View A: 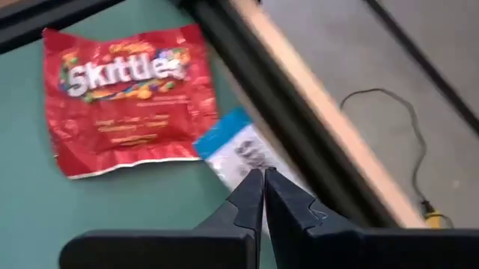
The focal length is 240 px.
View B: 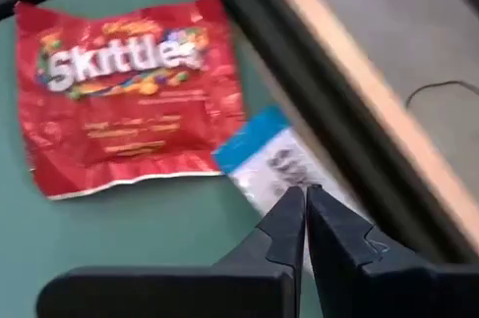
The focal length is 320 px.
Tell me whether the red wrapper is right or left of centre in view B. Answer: left
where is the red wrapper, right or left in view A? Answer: left
